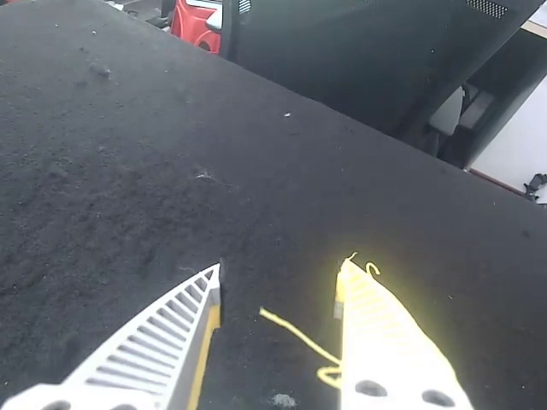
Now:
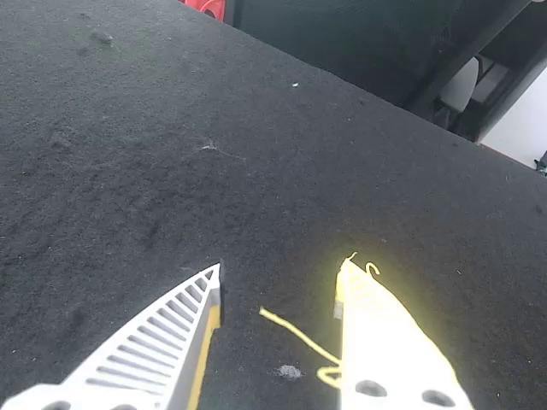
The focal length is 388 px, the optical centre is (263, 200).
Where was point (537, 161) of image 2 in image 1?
[526, 185]
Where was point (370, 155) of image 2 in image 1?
[361, 181]
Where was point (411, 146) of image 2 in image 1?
[401, 173]
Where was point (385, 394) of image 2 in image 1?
on the gripper
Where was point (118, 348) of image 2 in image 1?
on the gripper
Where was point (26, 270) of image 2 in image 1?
[20, 300]
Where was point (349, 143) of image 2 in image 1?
[341, 170]
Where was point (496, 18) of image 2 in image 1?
[479, 49]
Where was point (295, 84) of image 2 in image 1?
[287, 114]
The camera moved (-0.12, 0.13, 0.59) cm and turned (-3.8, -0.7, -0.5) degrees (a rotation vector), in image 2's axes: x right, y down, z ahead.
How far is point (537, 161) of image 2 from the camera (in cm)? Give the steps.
Match in image 1: (526, 185)
Lens distortion: small
Without the rotation = (526, 185) rotated by (3.8, 0.7, 0.5) degrees = (534, 161)
Shift in x = 534 − 537 = -3 px, too small to triangulate
Depth ≈ 158.9 cm
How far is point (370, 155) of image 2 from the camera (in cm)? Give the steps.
Match in image 1: (361, 181)
Lens distortion: small
Without the rotation = (361, 181) rotated by (3.8, 0.7, 0.5) degrees = (367, 156)
Shift in x = 367 − 370 = -3 px, too small to triangulate
Depth ≈ 39.5 cm
